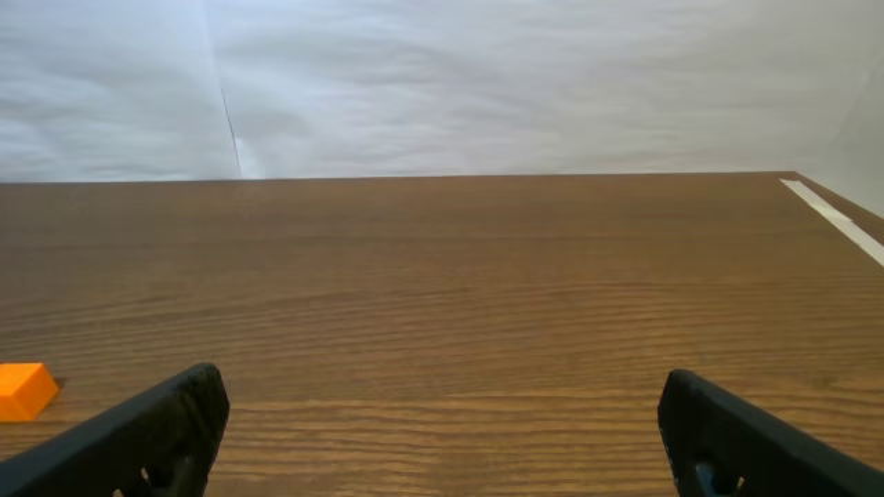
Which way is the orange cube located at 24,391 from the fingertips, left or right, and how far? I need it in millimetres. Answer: Left 271 millimetres.
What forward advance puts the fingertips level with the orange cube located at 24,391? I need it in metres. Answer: 0.135 metres.
